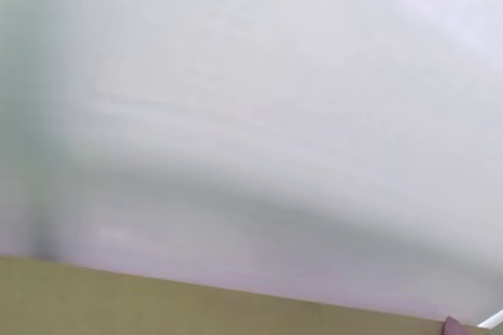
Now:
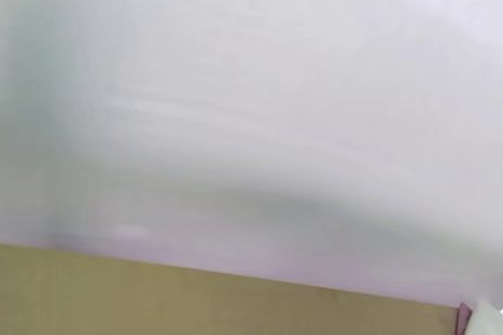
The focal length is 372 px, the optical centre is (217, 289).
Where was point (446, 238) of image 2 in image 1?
[431, 251]
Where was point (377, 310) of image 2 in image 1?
[360, 323]
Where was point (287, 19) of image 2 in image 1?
[277, 27]
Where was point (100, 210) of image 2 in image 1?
[81, 218]
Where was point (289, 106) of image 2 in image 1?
[276, 115]
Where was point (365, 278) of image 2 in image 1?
[348, 290]
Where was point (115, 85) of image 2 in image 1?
[99, 90]
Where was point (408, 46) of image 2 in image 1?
[400, 58]
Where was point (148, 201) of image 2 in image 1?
[129, 210]
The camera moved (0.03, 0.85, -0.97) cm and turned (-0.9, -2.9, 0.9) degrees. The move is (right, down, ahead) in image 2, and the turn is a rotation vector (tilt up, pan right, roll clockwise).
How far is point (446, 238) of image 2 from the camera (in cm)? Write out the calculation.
Same point in image 1: (431, 251)
Lens distortion: too large to triangulate
Depth ≈ 66.8 cm
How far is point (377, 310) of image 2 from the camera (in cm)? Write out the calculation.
Same point in image 1: (360, 323)
Lens distortion: too large to triangulate
Depth ≈ 65.6 cm
